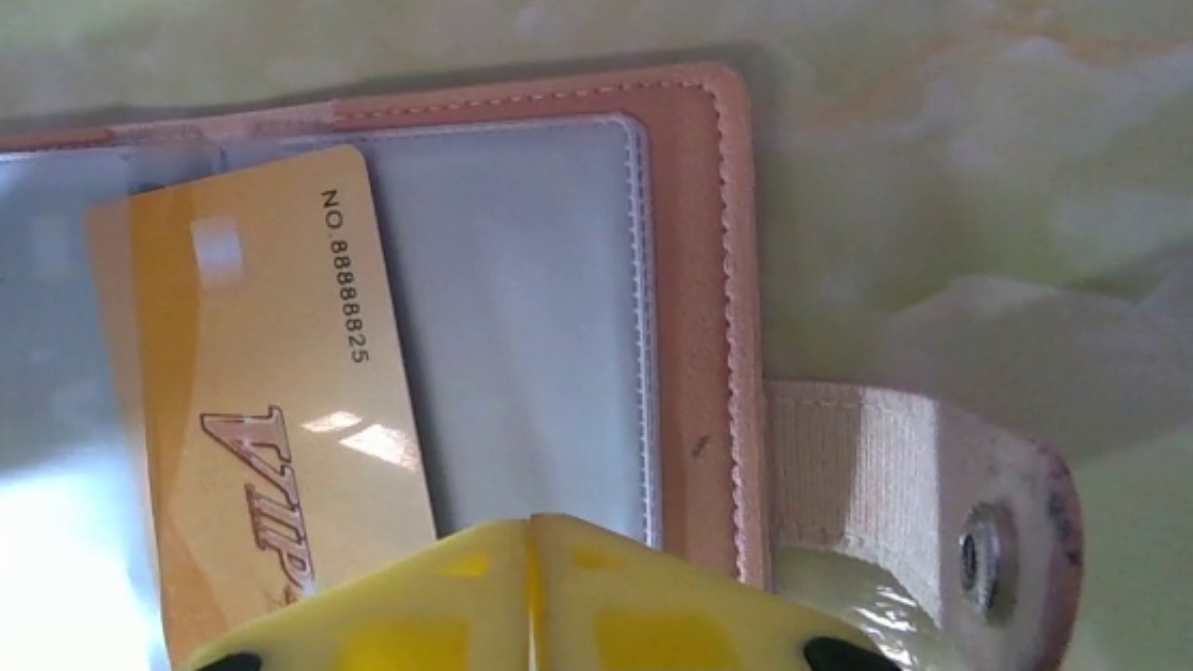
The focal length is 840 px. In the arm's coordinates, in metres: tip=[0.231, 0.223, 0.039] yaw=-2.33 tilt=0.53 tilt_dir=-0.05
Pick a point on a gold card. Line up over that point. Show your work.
Gold card: at (262, 386)
Spot straight below the gripper: (588, 488)
Gap right in the image ~ -0.049 m
Gap up in the image ~ 0.013 m
Image right, in the arm's axes = (cos(yaw), sin(yaw)) = (cos(-2.33), sin(-2.33)) = (-0.688, -0.725)
Image up, in the arm's axes = (-sin(yaw), cos(yaw)) = (0.725, -0.688)
Move = gap right * image right + gap up * image up = -0.049 * (-0.688, -0.725) + 0.013 * (0.725, -0.688) = (0.043, 0.027) m
Target = tip + move = (0.231, 0.223) + (0.043, 0.027) = (0.274, 0.250) m
Length of the move = sqrt(0.043**2 + 0.027**2) = 0.051 m
Lined up already (within 0.02 m)? 0.051 >= 0.02, so no
